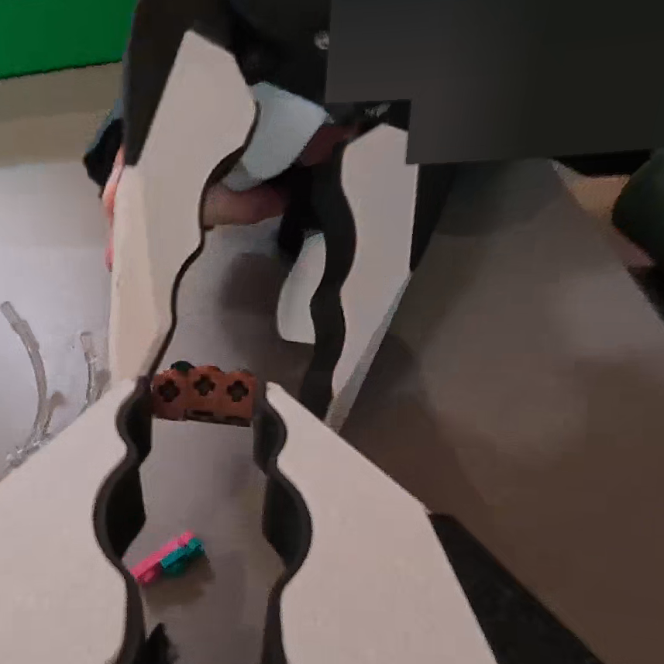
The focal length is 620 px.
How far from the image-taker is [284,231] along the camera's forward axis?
28.2cm

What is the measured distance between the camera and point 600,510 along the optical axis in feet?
0.638

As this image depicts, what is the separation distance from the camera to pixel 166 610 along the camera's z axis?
0.166m

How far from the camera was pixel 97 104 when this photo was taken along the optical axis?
0.414 metres

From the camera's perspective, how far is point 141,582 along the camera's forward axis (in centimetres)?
16.8

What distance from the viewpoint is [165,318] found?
0.519 ft

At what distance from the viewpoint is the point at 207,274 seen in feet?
0.925

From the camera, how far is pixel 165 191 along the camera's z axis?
16.5cm

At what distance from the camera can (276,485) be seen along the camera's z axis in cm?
10.2
